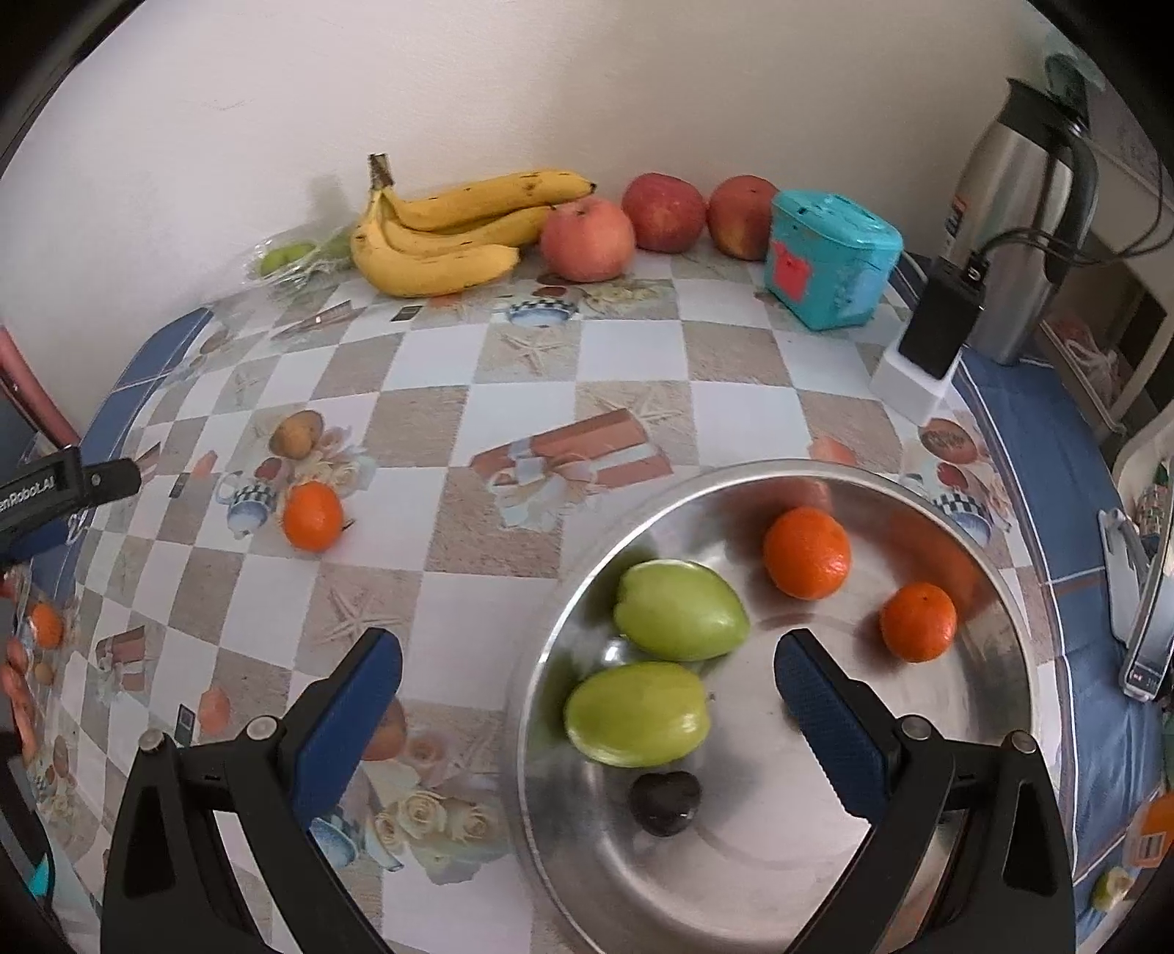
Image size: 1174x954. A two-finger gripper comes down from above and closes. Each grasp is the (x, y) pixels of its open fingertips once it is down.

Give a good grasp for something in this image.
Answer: [[290, 567], [354, 487]]

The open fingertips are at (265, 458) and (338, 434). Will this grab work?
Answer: Yes

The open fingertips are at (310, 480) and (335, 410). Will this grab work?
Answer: No

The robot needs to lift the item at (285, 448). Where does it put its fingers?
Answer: [[276, 470], [324, 422]]

